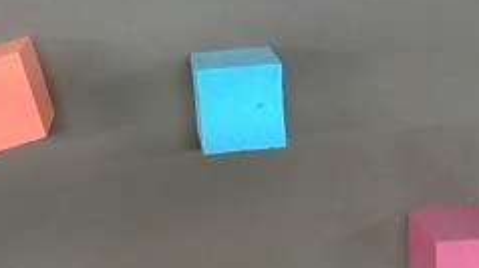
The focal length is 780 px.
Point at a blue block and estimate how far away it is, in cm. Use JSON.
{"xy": [238, 81], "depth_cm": 52.0}
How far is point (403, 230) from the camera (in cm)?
60.8
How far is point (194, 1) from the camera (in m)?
0.576
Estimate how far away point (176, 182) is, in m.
0.600
